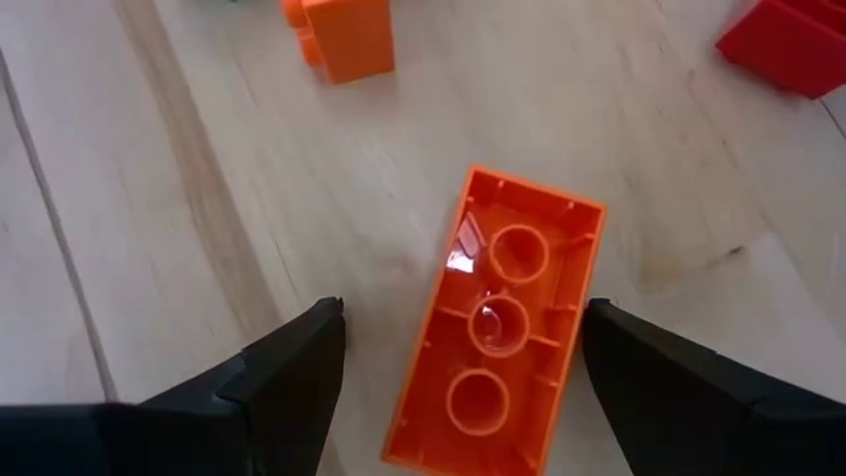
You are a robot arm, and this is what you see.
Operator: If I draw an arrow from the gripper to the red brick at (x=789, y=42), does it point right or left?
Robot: right
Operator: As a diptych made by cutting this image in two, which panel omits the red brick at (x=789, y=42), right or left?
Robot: left
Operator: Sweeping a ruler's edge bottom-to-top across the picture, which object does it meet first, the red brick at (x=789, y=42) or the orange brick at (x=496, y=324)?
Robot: the orange brick
